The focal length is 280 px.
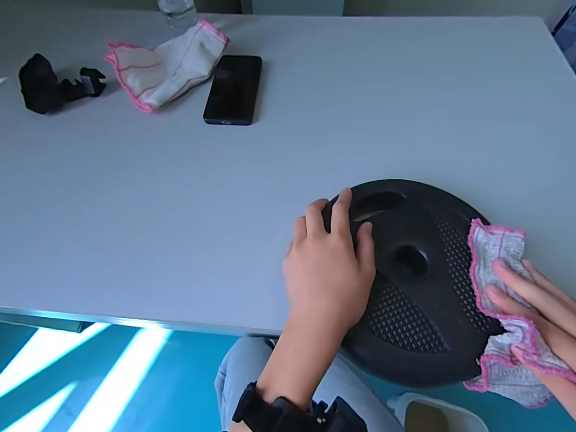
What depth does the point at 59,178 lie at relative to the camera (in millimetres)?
878

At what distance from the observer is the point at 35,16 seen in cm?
105.3

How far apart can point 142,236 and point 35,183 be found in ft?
1.579

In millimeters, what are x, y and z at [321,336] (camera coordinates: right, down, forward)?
(26, 93, 218)

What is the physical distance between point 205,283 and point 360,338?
52.32 inches

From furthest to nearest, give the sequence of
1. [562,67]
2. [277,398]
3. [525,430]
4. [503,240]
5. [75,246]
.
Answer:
[75,246] > [525,430] > [562,67] > [503,240] > [277,398]

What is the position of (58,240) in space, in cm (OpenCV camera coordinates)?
(-81.2, 8.6, 100.8)

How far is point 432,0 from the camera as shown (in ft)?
4.858

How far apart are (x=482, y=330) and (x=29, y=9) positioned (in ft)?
5.420

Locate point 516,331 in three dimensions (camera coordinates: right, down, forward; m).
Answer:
(0.182, 0.092, 0.226)

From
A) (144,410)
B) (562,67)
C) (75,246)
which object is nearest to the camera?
(562,67)

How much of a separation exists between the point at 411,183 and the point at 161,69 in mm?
432

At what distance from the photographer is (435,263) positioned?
276 millimetres

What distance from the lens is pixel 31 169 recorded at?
2.548ft

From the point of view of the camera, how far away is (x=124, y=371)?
36.88 inches

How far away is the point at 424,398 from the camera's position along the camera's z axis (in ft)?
2.375

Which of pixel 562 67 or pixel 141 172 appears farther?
pixel 141 172

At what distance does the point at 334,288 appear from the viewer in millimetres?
230

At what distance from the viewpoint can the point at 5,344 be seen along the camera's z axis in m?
0.968

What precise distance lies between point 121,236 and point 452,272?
124.7cm

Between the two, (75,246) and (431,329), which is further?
(75,246)

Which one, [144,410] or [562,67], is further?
[144,410]

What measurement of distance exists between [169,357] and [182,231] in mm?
599
